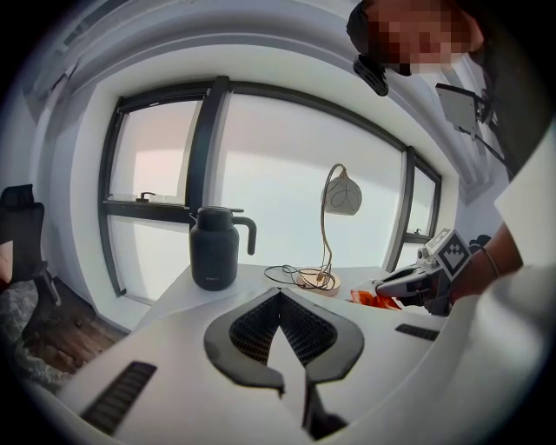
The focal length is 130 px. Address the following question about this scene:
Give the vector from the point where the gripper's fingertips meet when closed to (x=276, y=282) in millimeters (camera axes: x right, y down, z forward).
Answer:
(-13, 144, 303)

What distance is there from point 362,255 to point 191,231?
48.15 inches

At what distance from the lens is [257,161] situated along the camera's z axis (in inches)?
29.97

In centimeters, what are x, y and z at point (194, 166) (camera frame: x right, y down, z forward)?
(-46.2, -31.5, 61.8)

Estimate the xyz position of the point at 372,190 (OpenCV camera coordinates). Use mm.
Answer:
(762, -267, 918)

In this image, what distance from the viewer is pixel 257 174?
0.777 metres

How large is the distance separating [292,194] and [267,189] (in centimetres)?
16.3

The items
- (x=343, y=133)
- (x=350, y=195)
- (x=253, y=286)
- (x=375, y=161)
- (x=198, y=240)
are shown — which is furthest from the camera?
(x=375, y=161)

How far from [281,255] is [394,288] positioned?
0.743 meters

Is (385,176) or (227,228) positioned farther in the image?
(385,176)

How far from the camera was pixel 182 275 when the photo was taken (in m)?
0.351

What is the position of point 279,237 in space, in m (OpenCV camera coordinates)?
(0.007, 0.094, 0.866)

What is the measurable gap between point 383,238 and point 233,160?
1393 mm

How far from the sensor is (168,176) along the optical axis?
0.666 m

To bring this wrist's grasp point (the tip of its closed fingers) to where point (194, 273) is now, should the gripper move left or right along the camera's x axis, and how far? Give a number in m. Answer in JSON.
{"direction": "left", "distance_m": 0.230}

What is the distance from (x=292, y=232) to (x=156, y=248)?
973 millimetres

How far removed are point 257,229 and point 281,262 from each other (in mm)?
288

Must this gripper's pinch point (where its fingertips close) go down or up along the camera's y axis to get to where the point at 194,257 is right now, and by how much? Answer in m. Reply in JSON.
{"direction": "down", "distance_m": 0.032}

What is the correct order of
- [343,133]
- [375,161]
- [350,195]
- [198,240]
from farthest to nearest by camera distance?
[375,161] > [343,133] > [350,195] > [198,240]

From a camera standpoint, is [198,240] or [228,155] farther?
[228,155]

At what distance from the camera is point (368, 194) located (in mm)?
917

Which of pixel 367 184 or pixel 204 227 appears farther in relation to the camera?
pixel 367 184

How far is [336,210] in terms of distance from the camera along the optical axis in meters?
0.377

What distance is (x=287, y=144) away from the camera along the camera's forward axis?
767 mm

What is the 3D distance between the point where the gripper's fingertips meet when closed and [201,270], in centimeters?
27.6

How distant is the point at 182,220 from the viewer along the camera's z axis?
0.678m

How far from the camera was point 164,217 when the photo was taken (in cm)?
66.4
